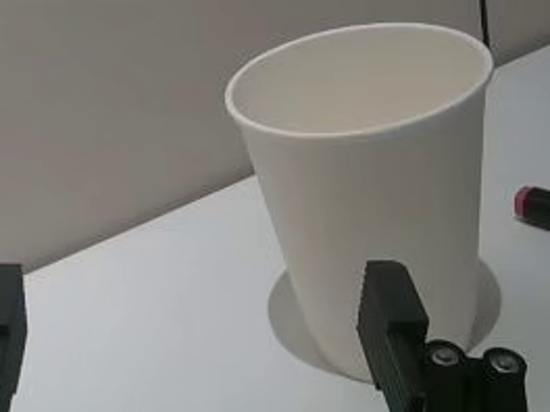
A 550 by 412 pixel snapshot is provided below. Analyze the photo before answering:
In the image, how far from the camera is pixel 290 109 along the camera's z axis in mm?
312

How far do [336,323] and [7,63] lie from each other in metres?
0.19

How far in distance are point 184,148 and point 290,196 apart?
18.2cm

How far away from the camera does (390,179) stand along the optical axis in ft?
0.84

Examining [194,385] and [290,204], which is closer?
[290,204]

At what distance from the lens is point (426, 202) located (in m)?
0.27

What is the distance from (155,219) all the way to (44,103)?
9.0 centimetres

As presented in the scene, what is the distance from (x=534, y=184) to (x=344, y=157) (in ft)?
0.61

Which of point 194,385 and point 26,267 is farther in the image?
point 26,267

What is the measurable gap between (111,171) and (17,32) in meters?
0.09

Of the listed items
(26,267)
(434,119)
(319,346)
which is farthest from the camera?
(26,267)

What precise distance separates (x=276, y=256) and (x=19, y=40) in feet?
0.52

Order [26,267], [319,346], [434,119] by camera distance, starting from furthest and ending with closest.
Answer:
[26,267] > [319,346] > [434,119]

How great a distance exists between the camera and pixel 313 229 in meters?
0.27

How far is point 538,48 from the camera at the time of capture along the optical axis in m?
0.54

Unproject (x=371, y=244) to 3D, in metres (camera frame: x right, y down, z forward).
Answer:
(0.030, 0.012, 0.272)

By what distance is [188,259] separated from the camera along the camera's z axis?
1.320ft

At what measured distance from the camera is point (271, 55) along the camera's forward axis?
30.4 cm

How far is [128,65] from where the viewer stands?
403mm

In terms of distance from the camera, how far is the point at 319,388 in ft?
1.04

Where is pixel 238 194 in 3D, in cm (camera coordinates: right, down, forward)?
(-2.0, -0.7, 44.5)

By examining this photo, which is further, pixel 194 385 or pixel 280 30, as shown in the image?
pixel 280 30

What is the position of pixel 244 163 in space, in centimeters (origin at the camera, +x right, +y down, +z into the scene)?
(-1.8, -2.4, 46.2)
